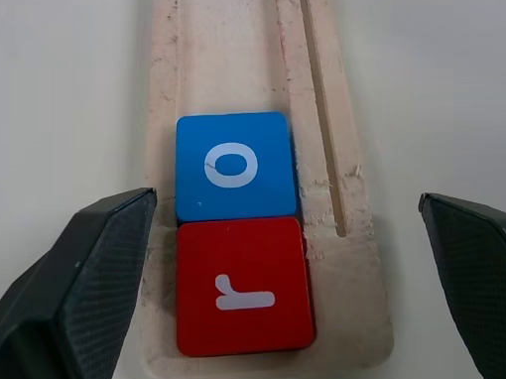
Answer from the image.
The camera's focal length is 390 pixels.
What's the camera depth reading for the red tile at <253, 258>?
9.3 centimetres
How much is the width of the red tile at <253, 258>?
3.0 centimetres
